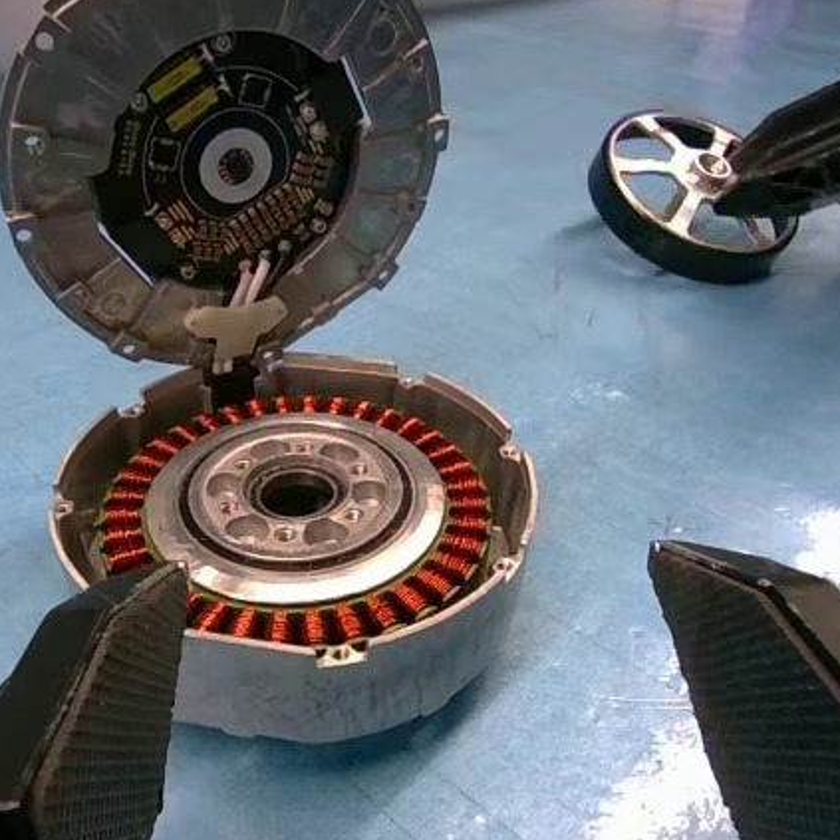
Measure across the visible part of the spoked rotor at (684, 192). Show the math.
Real span ≈ 7.8 cm
Edge pixels: (602, 143), (781, 250)
Apparent span = √((781 - 602)² + (250 - 143)²) = 209 px
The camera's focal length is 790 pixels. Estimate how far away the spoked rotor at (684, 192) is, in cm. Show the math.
Depth = focal length · real span / apparent span = 790 · 7.8 / 209 = 29.5 cm
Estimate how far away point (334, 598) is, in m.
0.131
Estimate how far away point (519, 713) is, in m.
0.147
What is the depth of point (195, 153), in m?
0.149
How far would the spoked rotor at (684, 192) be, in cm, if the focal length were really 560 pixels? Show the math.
Depth = focal length · real span / apparent span = 560 · 7.8 / 209 = 20.9 cm
